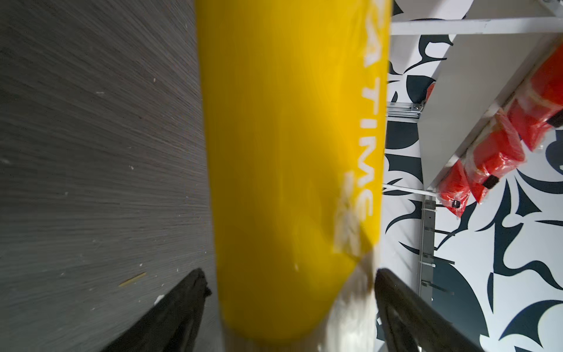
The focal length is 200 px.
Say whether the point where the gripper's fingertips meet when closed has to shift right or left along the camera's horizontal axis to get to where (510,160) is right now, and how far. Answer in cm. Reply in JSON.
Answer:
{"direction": "right", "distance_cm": 25.5}

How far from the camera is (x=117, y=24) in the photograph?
13.3 cm

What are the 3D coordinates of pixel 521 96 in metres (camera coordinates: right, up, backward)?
(0.245, 0.070, -0.206)

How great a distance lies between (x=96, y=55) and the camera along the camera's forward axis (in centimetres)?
12.5

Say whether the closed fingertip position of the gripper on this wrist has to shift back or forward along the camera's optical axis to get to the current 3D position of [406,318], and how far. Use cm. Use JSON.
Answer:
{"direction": "back", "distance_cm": 2.4}

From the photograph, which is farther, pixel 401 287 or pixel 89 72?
pixel 89 72

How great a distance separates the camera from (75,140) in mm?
121

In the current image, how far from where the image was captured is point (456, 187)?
31.4 centimetres

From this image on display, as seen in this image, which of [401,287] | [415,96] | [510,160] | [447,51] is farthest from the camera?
[415,96]

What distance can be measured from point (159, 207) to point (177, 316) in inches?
5.46

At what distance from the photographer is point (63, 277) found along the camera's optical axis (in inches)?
4.95

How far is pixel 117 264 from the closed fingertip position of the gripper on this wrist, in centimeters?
15.0

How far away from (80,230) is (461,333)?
0.666 ft

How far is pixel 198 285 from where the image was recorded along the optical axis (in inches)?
3.51

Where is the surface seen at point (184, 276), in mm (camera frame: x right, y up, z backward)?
(-122, -118, -228)

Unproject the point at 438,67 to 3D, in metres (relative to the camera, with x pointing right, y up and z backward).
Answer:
(0.430, 0.269, -0.564)

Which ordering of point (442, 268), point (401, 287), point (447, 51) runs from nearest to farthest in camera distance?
1. point (401, 287)
2. point (447, 51)
3. point (442, 268)

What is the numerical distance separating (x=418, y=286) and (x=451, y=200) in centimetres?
42.0

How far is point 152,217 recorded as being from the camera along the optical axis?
180 millimetres

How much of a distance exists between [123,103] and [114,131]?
0.067ft

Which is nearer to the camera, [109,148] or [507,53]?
[109,148]

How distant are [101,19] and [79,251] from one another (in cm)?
14.2

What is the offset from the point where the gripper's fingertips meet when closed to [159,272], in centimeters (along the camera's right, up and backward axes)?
(-12.8, -4.5, -10.0)

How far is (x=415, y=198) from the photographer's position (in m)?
0.682

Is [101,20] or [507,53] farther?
[507,53]

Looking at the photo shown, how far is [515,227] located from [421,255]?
0.286 metres

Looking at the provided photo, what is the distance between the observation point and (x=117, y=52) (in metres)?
0.136
